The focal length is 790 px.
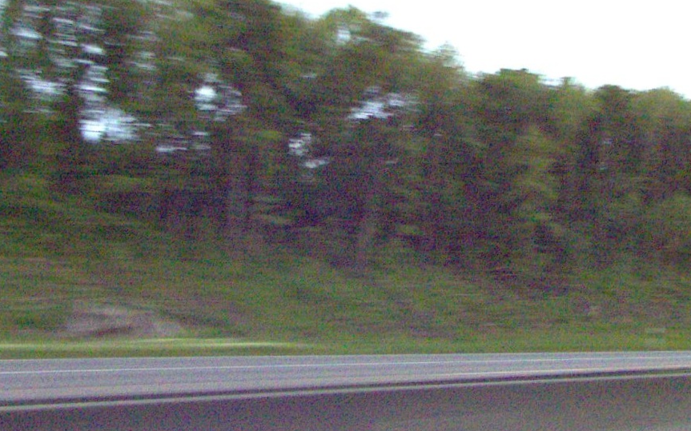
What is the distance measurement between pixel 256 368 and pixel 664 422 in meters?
13.3

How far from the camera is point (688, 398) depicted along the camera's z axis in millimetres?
7908

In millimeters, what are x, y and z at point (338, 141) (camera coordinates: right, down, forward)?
(-714, -5931, 67357)

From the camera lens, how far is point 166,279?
54835 mm

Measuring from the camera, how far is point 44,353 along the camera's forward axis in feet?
73.6

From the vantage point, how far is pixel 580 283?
262ft

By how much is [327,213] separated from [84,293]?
24.8 m

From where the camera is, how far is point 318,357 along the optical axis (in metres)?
23.9

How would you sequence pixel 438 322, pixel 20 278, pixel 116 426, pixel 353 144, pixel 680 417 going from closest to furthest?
1. pixel 116 426
2. pixel 680 417
3. pixel 20 278
4. pixel 438 322
5. pixel 353 144

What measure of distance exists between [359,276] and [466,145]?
62.8ft

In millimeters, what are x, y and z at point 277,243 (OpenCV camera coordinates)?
(-6148, 2391, 69991)

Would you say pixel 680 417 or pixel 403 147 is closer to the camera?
pixel 680 417

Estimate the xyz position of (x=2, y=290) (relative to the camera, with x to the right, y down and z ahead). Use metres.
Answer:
(-20.23, 4.22, 45.06)

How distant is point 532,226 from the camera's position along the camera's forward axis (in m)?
79.1

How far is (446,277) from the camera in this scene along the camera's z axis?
74.3 meters

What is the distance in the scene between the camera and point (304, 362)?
21908 millimetres

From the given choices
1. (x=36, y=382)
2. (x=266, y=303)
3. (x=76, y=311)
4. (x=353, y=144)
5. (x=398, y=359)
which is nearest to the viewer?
(x=36, y=382)

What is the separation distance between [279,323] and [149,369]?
33.4 metres

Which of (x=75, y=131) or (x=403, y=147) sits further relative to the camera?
(x=403, y=147)

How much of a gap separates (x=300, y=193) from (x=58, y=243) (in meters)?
29.9

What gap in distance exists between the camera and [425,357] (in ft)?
83.6

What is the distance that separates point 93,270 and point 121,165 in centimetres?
1158

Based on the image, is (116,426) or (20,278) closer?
(116,426)
